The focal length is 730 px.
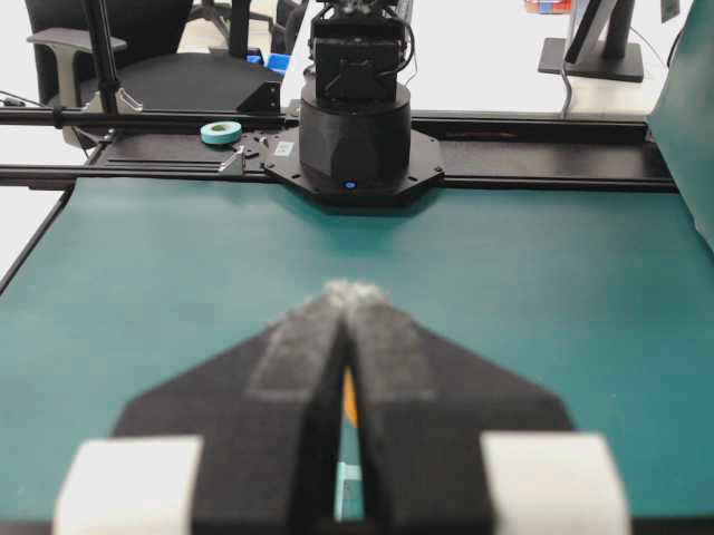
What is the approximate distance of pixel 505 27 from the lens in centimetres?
140.0

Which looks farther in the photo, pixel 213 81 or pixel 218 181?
pixel 213 81

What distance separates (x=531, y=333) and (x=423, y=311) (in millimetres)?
92

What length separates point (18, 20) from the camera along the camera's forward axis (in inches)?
73.67

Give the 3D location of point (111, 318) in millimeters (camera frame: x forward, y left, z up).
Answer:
(599, 200, -34)

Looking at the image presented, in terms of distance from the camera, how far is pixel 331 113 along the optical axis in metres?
0.752

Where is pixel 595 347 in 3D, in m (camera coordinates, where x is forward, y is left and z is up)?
(0.586, -0.196, -0.057)

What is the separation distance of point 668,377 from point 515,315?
12.8 cm

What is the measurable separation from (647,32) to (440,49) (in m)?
0.434

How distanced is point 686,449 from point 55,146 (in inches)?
31.27

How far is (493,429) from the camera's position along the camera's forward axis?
8.1cm

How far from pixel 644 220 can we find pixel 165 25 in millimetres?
1387

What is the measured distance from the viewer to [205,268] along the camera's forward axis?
26.28 inches

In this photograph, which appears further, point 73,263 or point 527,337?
point 73,263

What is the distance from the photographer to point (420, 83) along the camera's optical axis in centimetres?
111.3

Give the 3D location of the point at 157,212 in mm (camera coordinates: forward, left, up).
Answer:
(751, 202, 67)

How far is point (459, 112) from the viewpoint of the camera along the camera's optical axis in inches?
38.05

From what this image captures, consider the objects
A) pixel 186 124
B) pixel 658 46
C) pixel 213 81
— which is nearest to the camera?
pixel 186 124

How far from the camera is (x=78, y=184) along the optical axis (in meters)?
0.794

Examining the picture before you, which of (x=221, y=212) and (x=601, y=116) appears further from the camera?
(x=601, y=116)

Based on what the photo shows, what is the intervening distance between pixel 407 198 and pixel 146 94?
1018mm

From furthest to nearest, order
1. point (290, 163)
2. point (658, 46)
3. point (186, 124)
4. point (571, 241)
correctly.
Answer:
1. point (658, 46)
2. point (186, 124)
3. point (290, 163)
4. point (571, 241)

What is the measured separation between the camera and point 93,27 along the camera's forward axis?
892 mm
